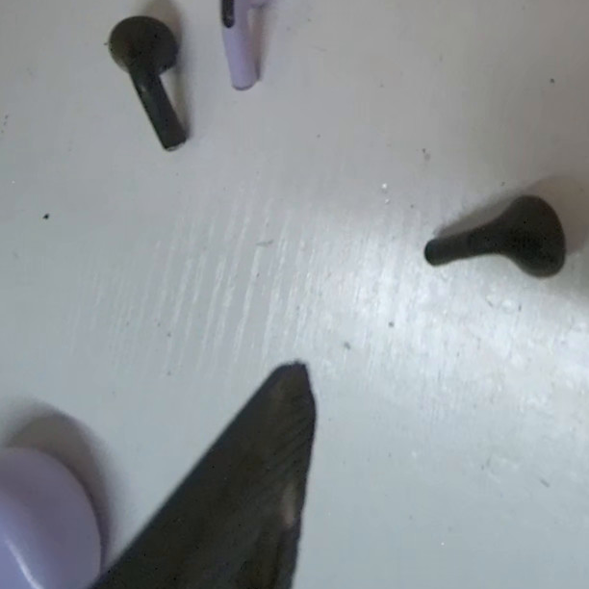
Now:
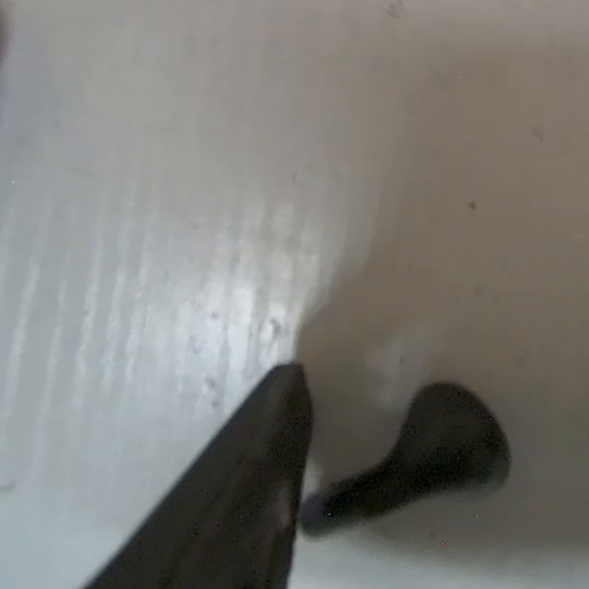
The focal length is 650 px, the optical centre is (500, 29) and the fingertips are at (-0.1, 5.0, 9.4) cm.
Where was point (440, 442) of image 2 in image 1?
[527, 223]
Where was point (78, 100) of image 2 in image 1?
[320, 5]
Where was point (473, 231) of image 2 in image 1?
[552, 98]
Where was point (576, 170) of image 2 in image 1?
out of view
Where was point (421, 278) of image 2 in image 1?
[518, 126]
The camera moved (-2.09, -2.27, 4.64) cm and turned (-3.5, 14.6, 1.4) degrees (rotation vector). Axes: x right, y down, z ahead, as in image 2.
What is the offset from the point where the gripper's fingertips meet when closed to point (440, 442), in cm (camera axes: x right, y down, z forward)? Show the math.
Match in image 1: (527, 223)
Lens distortion: small
With the camera's turn undone = (527, 223) rotated by (3.5, -14.6, -1.4) degrees = (364, 185)
Parallax in y = 185 − 442 = -257 px
Pixels from centre = 185 − 29 = 156 px
Depth = (focal length × move down − pixels from centre × move ahead) / parallax = (650 × (-2.27) − 156 × 4.64) / (-257) = (-1475.5 − 723.84) / (-257) = -2199.34 / (-257) = 8.6 cm
Right of the camera ≈ -0.8 cm
Down from the camera ≈ 5.1 cm
From the fingertips = (right, down, depth) − fingertips = (-0.8, 5.1, 8.6) − (-0.1, 5.0, 9.4) = (-0.7, 0.1, -0.8) cm
Would the fingertips close on that exact spot? yes
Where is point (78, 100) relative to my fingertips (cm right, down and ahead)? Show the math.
Match in image 1: (320, 5)
Lens distortion: small
With the camera's turn undone = (320, 5) rotated by (3.5, -14.6, -1.4) degrees = (121, -33)
Parallax in y = -33 − 100 = -133 px
Pixels from centre = -33 − 29 = -62 px
Depth = (focal length × move down − pixels from centre × move ahead) / parallax = (650 × (-2.27) − (-62) × 4.64) / (-133) = (-1475.5 − (-287.68)) / (-133) = -1187.82 / (-133) = 8.9 cm
Right of the camera = (x − centre x) × depth / focal length = (78 − 500) × 8.9 / 650 = -5.8 cm
Down from the camera = (y − centre y) × depth / focal length = (100 − 29) × 8.9 / 650 = 1.0 cm
From the fingertips = (right, down, depth) − fingertips = (-5.8, 1.0, 8.9) − (-0.1, 5.0, 9.4) = (-5.7, -4.0, -0.5) cm
Would the fingertips close on that exact spot? no
